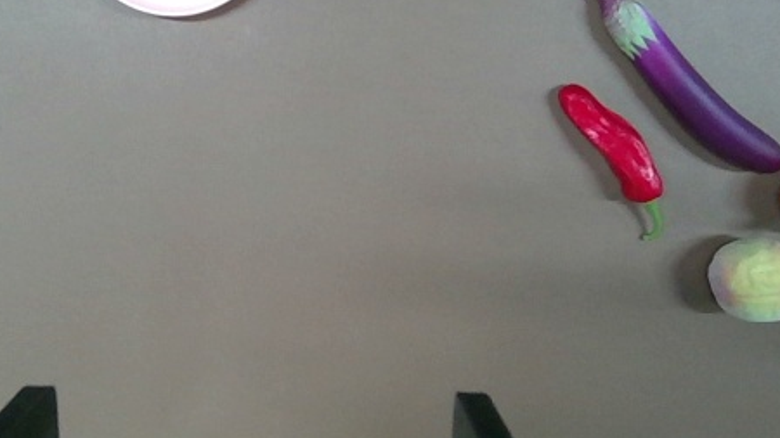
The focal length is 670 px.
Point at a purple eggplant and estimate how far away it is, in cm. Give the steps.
Pixel: (721, 130)
Edges: (598, 1), (767, 172)
Apparent size = sqrt((767 - 598)^2 + (172 - 1)^2) = 240 px
Physical size: about 23.0 cm
Distance = focal length * physical size / apparent size = 670 * 23.0 / 240 = 64.2 cm
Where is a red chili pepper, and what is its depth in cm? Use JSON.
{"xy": [607, 130], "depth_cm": 62.0}
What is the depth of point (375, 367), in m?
0.698
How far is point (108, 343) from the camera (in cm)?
70.3
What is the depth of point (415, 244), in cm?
67.5
